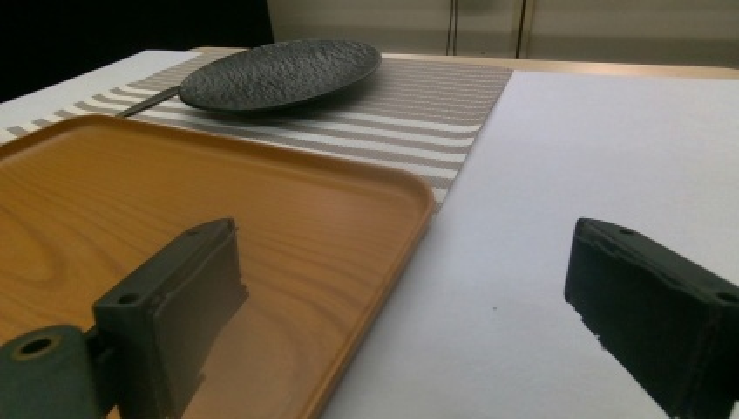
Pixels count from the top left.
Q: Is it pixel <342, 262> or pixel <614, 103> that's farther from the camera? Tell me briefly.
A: I'd go with pixel <614, 103>.
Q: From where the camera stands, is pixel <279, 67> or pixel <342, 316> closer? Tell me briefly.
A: Pixel <342, 316> is nearer the lens.
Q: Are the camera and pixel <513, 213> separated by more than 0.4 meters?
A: Nope.
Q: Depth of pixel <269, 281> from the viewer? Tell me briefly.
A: Roughly 0.188 meters.
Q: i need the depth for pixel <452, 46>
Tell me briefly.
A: Close to 1.095 meters.
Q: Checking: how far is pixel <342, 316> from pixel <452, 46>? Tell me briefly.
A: 1.092 meters
